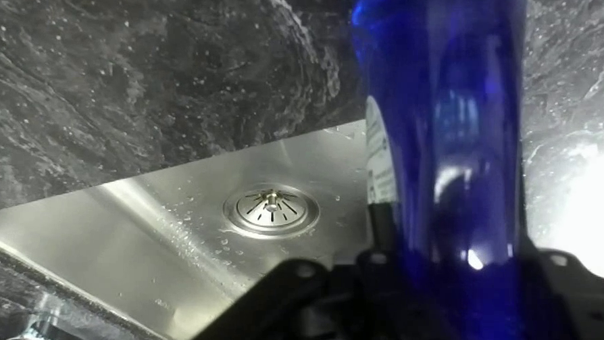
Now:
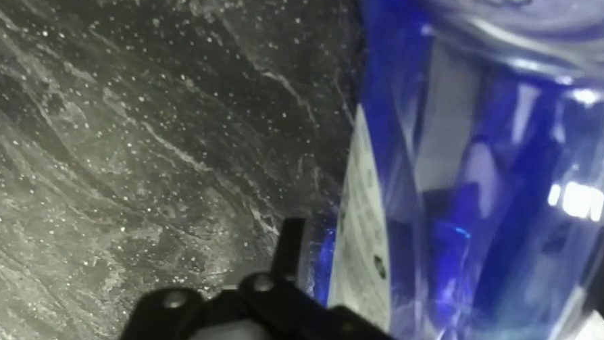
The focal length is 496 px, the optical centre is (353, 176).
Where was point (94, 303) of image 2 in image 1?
[124, 120]
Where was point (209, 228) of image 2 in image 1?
[214, 9]
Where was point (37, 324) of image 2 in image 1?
[78, 150]
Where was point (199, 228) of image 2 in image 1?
[204, 11]
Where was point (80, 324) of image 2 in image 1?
[118, 146]
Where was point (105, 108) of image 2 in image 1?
out of view
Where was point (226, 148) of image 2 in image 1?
out of view
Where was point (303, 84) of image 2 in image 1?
out of view
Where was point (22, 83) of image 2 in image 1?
out of view
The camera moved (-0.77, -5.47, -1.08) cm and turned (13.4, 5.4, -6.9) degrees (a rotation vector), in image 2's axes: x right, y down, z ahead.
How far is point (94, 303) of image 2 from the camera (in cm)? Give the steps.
Same point in image 1: (124, 120)
Lens distortion: small
Corrected for the turn = (124, 120) rotated by (-13.4, -5.4, 6.9) degrees = (68, 205)
Shift in y = 205 - 303 = -98 px
Pixels from centre = 205 - 176 = 29 px
Depth = (focal length * move down - pixels from centre * move ahead) / shift = (496 * (-5.47) - 29 * (-1.08)) / (-98) = (-2713.12 - (-31.32)) / (-98) = -2681.8 / (-98) = 27.4 cm
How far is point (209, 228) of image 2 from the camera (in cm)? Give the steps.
Same point in image 1: (214, 9)
Lens distortion: small
Corrected for the turn = (214, 9) rotated by (-13.4, -5.4, 6.9) degrees = (185, 110)
Shift in y = 110 - 228 = -118 px
Pixels from centre = 110 - 176 = -66 px
Depth = (focal length * move down - pixels from centre * move ahead) / shift = (496 * (-5.47) - (-66) * (-1.08)) / (-118) = (-2713.12 - 71.28) / (-118) = -2784.4 / (-118) = 23.6 cm
